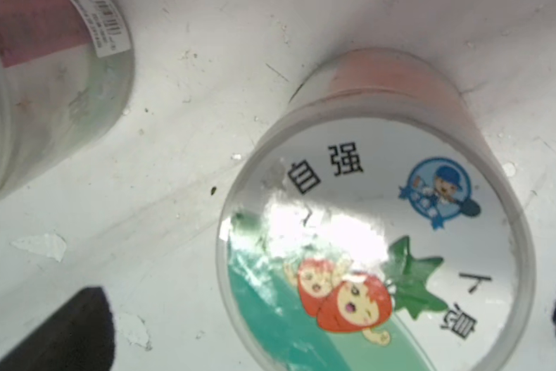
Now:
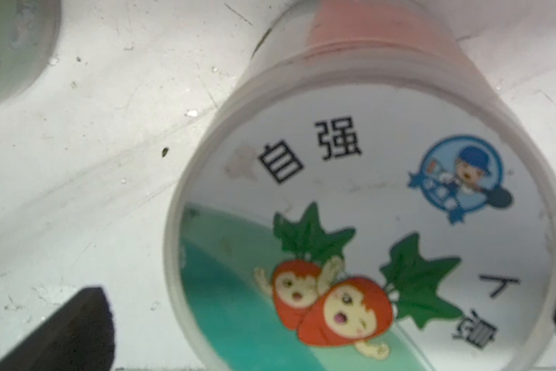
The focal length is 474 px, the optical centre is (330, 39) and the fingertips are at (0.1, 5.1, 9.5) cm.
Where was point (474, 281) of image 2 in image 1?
[455, 279]
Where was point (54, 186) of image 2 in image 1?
[120, 220]
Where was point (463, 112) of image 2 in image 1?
[438, 139]
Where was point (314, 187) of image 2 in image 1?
[328, 197]
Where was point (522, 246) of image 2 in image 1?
[491, 248]
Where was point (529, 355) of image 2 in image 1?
[506, 347]
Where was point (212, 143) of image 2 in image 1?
[254, 161]
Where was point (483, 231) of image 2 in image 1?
[459, 235]
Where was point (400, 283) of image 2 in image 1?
[396, 278]
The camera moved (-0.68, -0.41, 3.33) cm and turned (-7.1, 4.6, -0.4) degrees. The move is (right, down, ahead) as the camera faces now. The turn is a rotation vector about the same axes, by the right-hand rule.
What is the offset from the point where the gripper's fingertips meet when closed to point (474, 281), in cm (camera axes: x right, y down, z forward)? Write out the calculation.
In image 1: (455, 279)
Lens distortion: small
Corrected for the turn = (455, 279) rotated by (7.1, -4.6, 0.4) degrees = (408, 207)
Shift in y = 207 - 281 = -74 px
Pixels from centre = 207 - 39 = 168 px
Depth = (focal length * move down - pixels from centre * move ahead) / shift = (474 * (-0.41) - 168 * 3.33) / (-74) = (-194.34 - 559.44) / (-74) = -753.78 / (-74) = 10.2 cm
Right of the camera: about 3.1 cm
Down from the camera: about 4.9 cm
Offset = (right, down, depth) - fingertips = (3.1, 4.9, 10.2) - (0.1, 5.1, 9.5) = (3.0, -0.2, 0.7) cm
Between the fingers? maybe
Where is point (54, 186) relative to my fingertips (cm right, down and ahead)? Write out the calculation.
In image 1: (120, 220)
Lens distortion: small
Corrected for the turn = (120, 220) rotated by (7.1, -4.6, 0.4) degrees = (81, 159)
Shift in x = 81 - 54 = 27 px
Pixels from centre = 81 - 330 = -249 px
Depth = (focal length * move right - pixels from centre * move ahead) / shift = (474 * (-0.68) - (-249) * 3.33) / 27 = (-322.32 - (-829.17)) / 27 = 506.85 / 27 = 18.8 cm
Right of the camera: about -11.0 cm
Down from the camera: about 5.5 cm
Offset = (right, down, depth) - fingertips = (-11.0, 5.5, 18.8) - (0.1, 5.1, 9.5) = (-11.1, 0.4, 9.3) cm
Between the fingers? no
